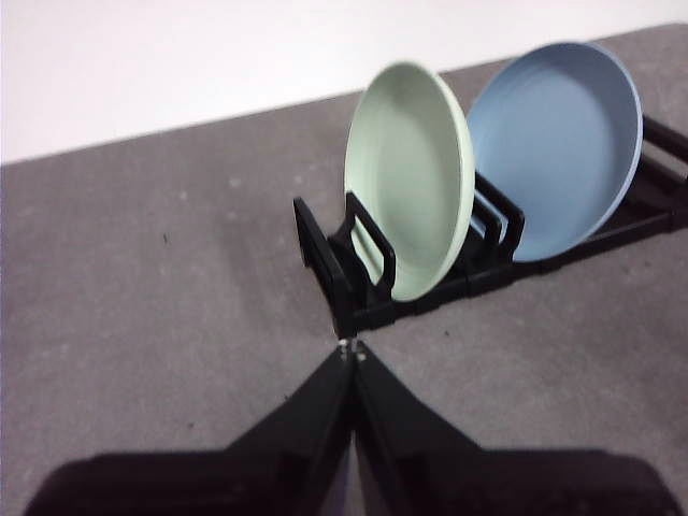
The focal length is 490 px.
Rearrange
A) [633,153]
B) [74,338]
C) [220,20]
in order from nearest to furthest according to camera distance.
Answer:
[633,153], [74,338], [220,20]

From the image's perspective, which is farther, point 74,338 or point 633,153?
point 74,338

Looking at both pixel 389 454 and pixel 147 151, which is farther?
pixel 147 151

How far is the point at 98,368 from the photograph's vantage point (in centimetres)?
41.1

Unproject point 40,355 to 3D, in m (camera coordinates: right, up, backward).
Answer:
(-0.271, -0.084, -0.426)

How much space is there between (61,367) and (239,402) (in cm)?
16.2

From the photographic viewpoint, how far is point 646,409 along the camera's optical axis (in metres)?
0.355

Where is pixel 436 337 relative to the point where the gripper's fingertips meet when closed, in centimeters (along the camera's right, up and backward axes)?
(7.2, -4.0, -28.4)

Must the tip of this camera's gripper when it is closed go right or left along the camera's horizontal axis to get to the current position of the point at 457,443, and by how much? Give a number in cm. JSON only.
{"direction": "right", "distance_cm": 1.7}

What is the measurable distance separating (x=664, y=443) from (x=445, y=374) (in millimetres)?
153

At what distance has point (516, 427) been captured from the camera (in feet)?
1.151

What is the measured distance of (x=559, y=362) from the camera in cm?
38.9

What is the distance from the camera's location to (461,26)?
828 millimetres

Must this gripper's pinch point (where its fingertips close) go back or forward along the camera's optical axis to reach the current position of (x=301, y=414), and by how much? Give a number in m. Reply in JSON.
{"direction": "back", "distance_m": 0.042}

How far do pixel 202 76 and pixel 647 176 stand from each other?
0.598 meters

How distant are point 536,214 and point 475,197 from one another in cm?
6.7

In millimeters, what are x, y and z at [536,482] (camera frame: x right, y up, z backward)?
(20, -24, -53)

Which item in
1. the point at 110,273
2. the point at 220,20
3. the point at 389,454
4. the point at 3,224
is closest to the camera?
the point at 389,454

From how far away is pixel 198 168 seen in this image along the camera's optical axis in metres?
0.650

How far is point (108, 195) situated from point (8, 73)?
212 millimetres

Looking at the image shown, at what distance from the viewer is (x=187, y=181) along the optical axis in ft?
2.050

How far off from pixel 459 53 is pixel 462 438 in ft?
2.900

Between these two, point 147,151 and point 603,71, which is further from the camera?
point 147,151

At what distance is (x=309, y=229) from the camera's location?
1.374 ft

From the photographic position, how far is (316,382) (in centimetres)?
10.5

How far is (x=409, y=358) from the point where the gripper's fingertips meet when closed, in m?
0.279

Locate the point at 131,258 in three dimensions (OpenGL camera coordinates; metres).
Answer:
(-0.233, 0.000, -0.517)
